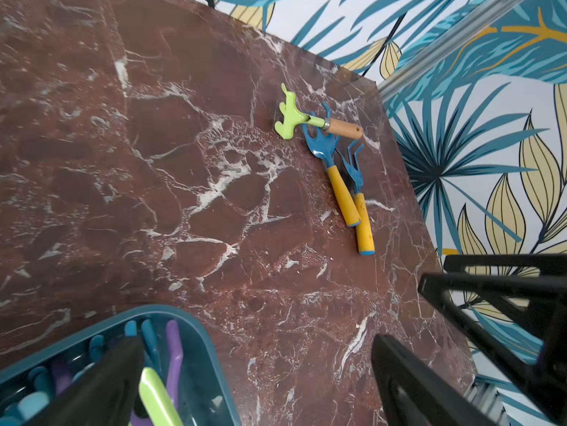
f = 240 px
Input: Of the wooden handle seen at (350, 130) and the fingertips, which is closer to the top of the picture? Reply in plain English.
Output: The wooden handle seen at (350, 130) is closer to the top edge than the fingertips.
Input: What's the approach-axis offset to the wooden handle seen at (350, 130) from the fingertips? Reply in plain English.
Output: The remaining forward travel before the fingers are even with the wooden handle seen at (350, 130) is 39 cm.
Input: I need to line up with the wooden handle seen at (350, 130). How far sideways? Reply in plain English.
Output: Compared with the fingertips, the wooden handle seen at (350, 130) sits off to the side by 17 cm to the right.
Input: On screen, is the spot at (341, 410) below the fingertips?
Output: Yes.
